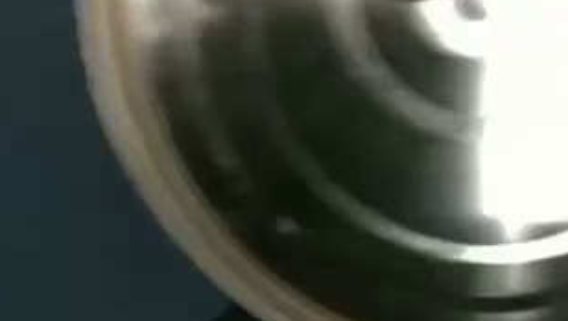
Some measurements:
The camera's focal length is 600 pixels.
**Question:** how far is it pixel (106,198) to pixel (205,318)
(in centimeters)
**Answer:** 4.0 cm

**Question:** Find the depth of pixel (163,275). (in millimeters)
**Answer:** 157 mm

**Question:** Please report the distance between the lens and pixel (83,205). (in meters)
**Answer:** 0.156 m

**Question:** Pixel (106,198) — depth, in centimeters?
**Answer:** 15.5 cm

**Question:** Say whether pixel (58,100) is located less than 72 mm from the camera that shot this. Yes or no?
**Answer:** no

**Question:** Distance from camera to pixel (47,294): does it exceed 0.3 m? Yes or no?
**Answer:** no

